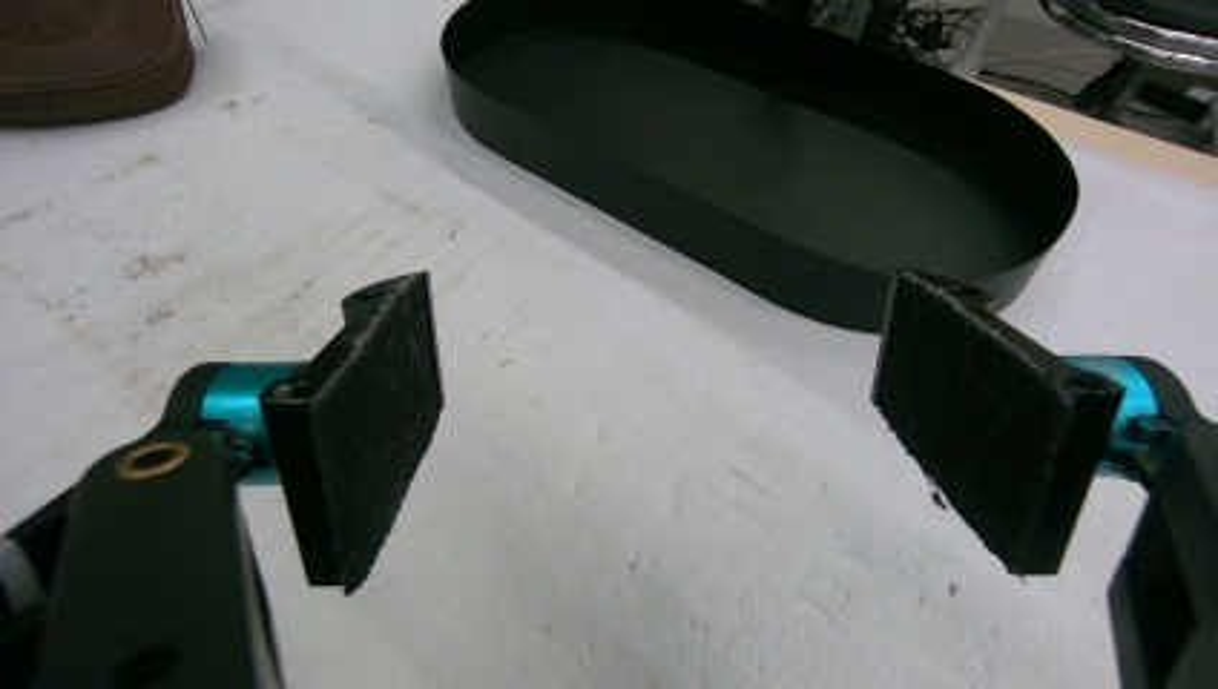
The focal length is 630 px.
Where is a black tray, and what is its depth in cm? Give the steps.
Pixel: (823, 165)
Edge pixels: (443, 37), (1042, 255)
Span in the image = √((1042 − 443)² + (255 − 37)²) = 637 px
Real span ≈ 28.6 cm
Distance = focal length × real span ÷ span in the image = 630 × 28.6 ÷ 637 = 28.3 cm
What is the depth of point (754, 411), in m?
0.203
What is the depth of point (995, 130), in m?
0.278
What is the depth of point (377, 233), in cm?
25.3
